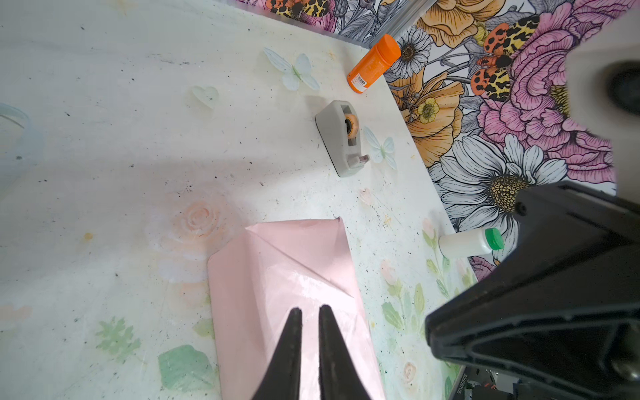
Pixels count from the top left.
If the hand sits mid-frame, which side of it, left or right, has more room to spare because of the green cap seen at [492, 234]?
left
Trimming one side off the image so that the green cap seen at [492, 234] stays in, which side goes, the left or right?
left
